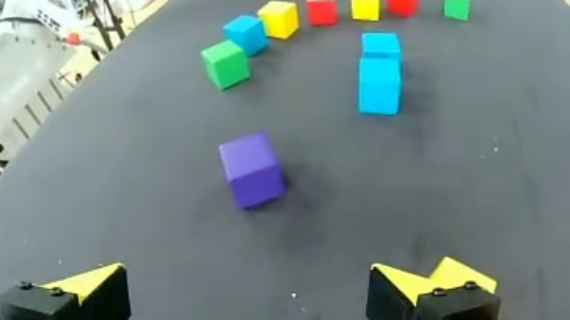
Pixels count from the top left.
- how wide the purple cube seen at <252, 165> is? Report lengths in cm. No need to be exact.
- approximately 3 centimeters
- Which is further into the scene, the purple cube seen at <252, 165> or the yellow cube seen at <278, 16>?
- the yellow cube
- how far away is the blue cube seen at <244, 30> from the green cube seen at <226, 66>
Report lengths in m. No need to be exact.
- approximately 0.05 meters
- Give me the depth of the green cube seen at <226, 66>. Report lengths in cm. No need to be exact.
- approximately 28 centimeters
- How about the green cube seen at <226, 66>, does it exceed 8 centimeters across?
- nope
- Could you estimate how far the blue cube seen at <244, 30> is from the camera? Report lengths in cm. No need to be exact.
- approximately 30 centimeters
